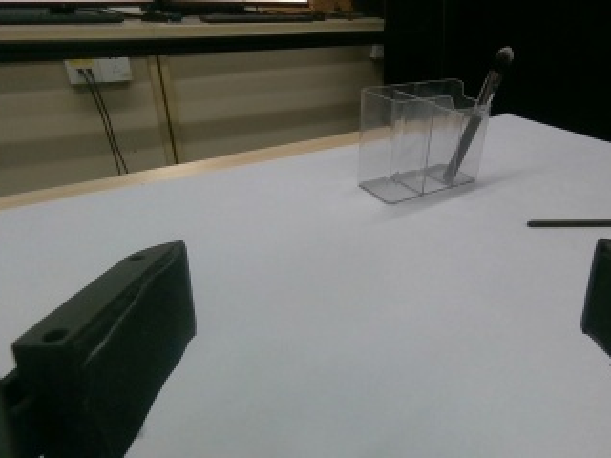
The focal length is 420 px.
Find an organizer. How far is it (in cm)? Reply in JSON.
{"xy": [417, 115], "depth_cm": 37.3}
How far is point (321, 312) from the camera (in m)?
0.27
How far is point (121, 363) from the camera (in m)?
0.07
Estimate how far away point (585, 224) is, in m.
0.38
